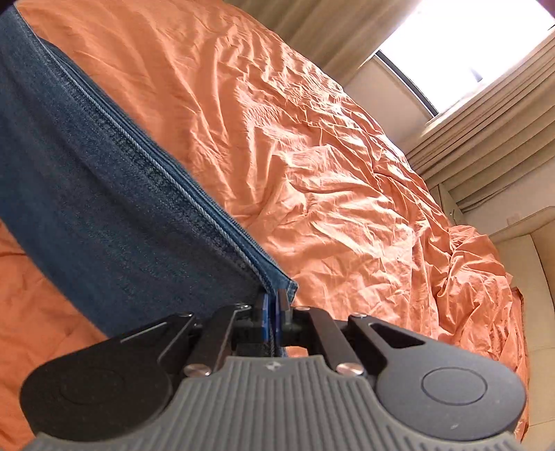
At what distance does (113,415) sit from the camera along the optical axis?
0.04 m

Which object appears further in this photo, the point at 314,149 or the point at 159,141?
the point at 314,149

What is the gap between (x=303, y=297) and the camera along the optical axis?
15.26 inches

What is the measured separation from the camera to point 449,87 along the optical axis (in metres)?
1.17

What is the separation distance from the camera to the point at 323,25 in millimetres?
1109

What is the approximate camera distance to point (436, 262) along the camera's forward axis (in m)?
0.66

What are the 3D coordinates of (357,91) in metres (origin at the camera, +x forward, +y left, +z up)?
(1.397, -0.519, 0.896)

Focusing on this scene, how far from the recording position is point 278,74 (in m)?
0.67

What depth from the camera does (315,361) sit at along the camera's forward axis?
60mm

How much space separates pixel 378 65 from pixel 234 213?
1.48 m

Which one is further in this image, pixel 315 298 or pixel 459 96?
pixel 459 96

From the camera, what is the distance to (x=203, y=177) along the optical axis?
382 millimetres

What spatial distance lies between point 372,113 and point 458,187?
762 millimetres

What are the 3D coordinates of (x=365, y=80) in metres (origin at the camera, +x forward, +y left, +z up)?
(1.334, -0.561, 0.949)

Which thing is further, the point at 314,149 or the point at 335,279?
the point at 314,149

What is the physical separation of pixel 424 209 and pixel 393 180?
0.16 meters

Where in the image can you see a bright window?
[468,41]

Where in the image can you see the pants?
[103, 194]

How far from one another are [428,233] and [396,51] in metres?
1.26
